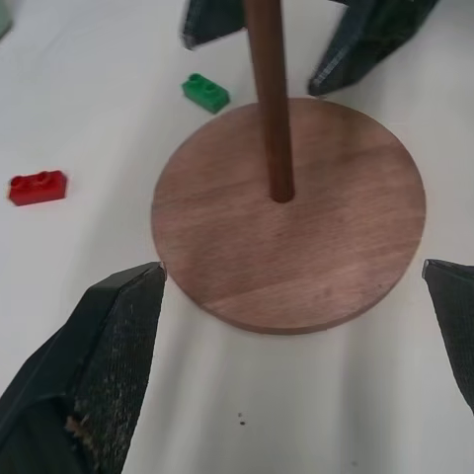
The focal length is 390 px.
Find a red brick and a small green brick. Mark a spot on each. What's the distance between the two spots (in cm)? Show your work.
Red brick: pixel (38, 186), depth ≈ 23.1 cm
Small green brick: pixel (206, 92), depth ≈ 25.0 cm
Gap in the image plane ≈ 11.6 cm
Depth gap = 25.0 − 23.1 = 1.9 cm
Distance = √(gap in the image plane² + depth gap²) = √(11.6² + 1.9²) = 11.8 cm
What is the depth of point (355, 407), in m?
0.162
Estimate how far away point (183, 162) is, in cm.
22.3
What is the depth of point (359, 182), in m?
0.202
